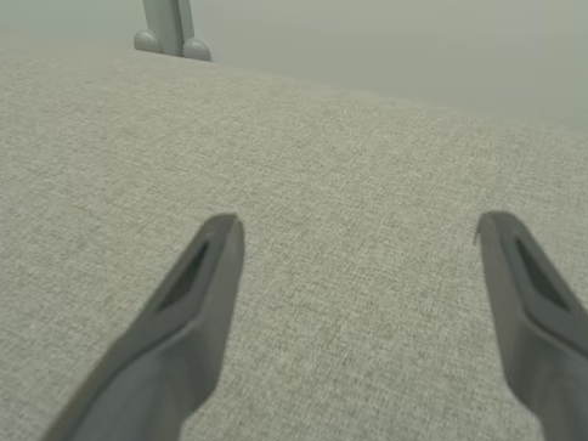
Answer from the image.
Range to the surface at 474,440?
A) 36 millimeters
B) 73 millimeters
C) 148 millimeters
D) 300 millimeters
C)

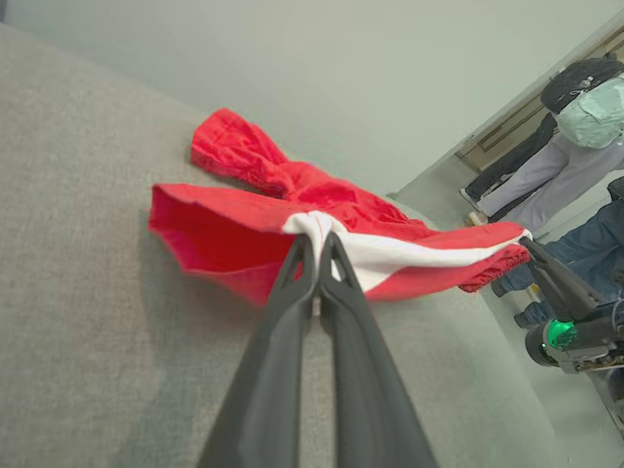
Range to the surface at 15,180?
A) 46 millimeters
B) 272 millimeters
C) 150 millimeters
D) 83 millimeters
C)

